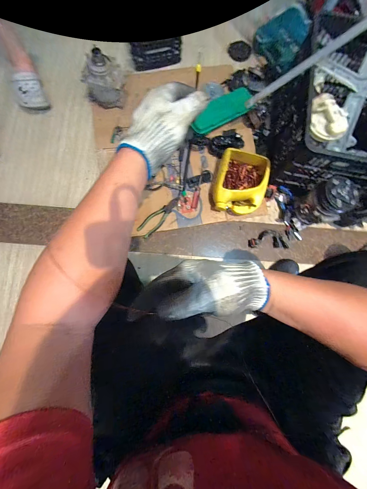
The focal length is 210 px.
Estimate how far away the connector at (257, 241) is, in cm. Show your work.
Opposite edges: (247, 243), (288, 244)
True span across the line of sight: about 15.7 cm
Span in the image = sqrt((288 - 247)^2 + (244 - 243)^2) = 41 px
Distance from the camera = focal length * true span / span in the image = 210 * 15.7 / 41 = 80.4 cm
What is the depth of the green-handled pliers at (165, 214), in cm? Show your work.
Opposite edges: (179, 198), (142, 236)
True span across the line of sight: about 19.8 cm
Span in the image = sqrt((179 - 142)^2 + (236 - 198)^2) = 53 px
Distance from the camera = focal length * true span / span in the image = 210 * 19.8 / 53 = 78.5 cm
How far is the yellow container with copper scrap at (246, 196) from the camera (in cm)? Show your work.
Opposite edges: (250, 152), (233, 214)
True span across the line of sight: about 23.6 cm
Span in the image = sqrt((250 - 233)^2 + (214 - 152)^2) = 64 px
Distance from the camera = focal length * true span / span in the image = 210 * 23.6 / 64 = 77.4 cm
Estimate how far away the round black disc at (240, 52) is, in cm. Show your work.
Opposite edges: (226, 51), (251, 51)
True span across the line of sight: about 11.1 cm
Span in the image = 251 - 226 = 25 px
Distance from the camera = focal length * true span / span in the image = 210 * 11.1 / 25 = 93.2 cm
